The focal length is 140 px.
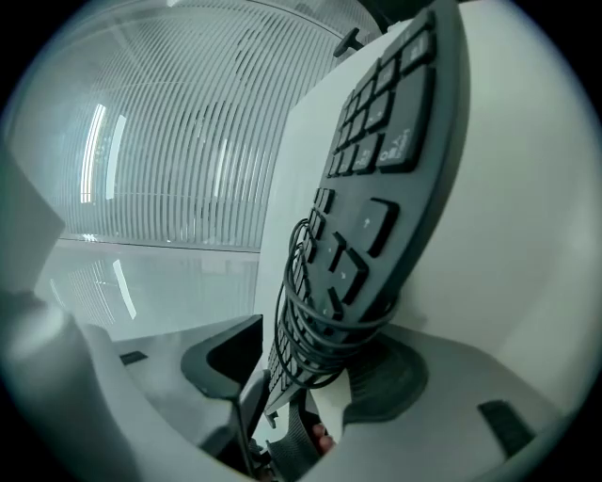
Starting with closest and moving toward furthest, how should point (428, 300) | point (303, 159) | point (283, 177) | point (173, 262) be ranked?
point (428, 300) < point (303, 159) < point (283, 177) < point (173, 262)

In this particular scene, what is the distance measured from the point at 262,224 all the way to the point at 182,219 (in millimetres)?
246

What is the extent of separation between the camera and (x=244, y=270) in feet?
1.559

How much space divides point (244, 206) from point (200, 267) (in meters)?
0.250

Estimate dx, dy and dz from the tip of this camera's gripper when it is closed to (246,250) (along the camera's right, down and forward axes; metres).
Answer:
(-0.175, -0.029, 0.344)

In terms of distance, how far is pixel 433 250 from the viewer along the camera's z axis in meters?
0.062

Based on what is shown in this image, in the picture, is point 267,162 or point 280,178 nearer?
point 280,178

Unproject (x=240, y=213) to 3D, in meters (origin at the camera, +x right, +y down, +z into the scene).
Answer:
(-0.187, -0.092, 0.406)

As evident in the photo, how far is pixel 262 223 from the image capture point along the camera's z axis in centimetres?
44.3

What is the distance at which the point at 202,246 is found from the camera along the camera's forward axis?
39.1 centimetres

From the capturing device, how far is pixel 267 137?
361 mm

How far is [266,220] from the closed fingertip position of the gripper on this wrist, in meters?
0.335

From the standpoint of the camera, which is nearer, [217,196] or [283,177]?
[283,177]

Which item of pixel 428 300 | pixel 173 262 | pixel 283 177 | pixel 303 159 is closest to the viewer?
pixel 428 300

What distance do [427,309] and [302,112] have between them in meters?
0.354

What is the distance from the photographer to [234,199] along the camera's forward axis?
0.387 m

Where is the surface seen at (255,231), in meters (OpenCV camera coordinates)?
(-0.150, -0.040, 0.443)

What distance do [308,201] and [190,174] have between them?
14.46 inches

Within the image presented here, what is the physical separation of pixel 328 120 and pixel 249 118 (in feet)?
1.057

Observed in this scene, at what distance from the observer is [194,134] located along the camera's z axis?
277 mm

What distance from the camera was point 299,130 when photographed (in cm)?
23.5

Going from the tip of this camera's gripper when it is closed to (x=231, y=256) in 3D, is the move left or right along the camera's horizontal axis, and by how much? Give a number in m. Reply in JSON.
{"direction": "left", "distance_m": 0.217}

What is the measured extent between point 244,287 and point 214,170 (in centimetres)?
40.2

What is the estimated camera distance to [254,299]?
0.531 metres

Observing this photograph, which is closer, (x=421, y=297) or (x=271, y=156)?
(x=421, y=297)

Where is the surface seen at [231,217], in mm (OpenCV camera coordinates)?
(-213, -78, 402)

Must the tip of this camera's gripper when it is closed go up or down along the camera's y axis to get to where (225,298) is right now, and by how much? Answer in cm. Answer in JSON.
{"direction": "down", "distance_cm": 15.5}
